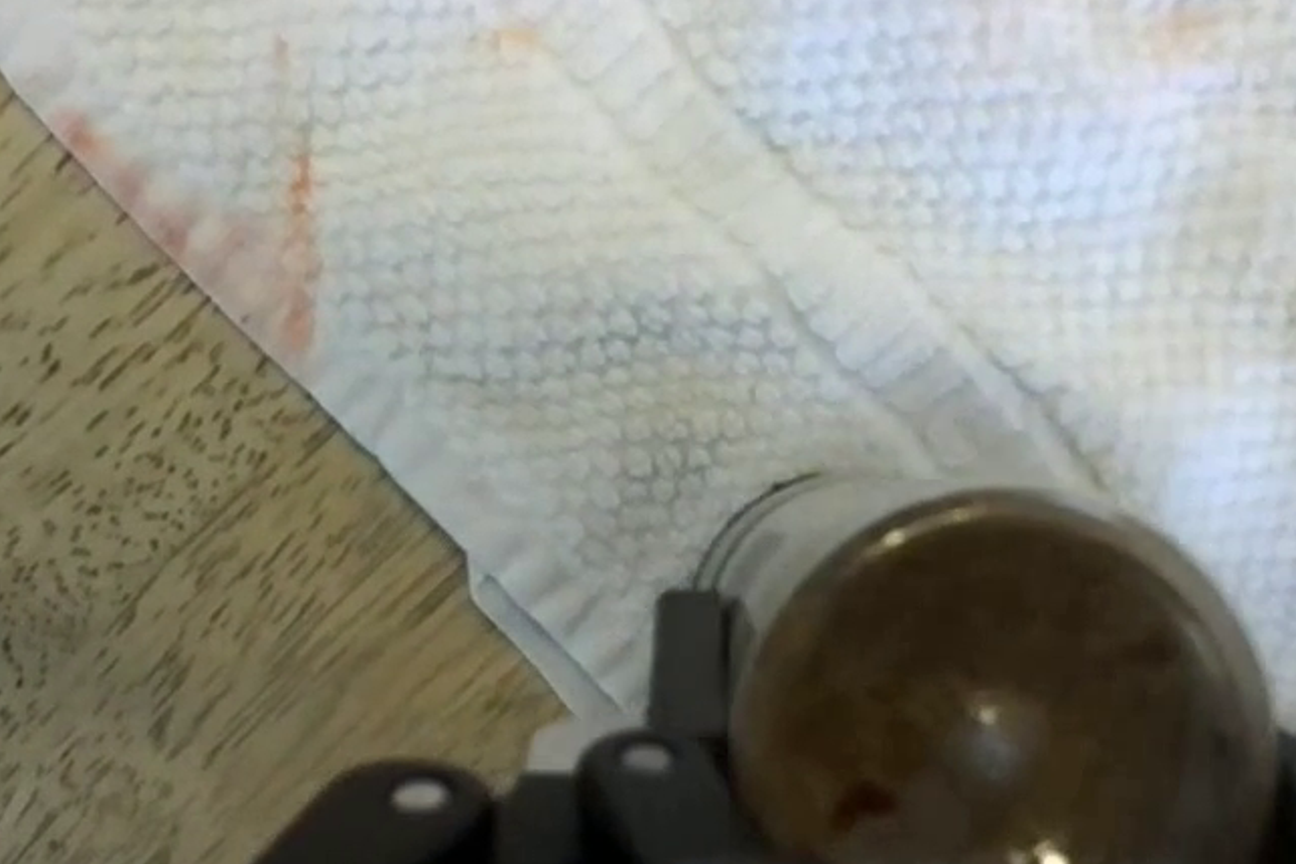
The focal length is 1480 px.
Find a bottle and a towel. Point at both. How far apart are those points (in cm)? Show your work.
Bottle: at (998, 715), depth ≈ 13.6 cm
Towel: at (1254, 234), depth ≈ 22.1 cm
Offset across the image ≈ 8.4 cm
Depth offset = 22.1 − 13.6 = 8.5 cm
Distance = √(offset across the image² + depth offset²) = √(8.4² + 8.5²) = 12.0 cm
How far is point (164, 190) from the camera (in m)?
0.22
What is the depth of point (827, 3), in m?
0.22
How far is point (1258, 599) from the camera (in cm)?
22.7
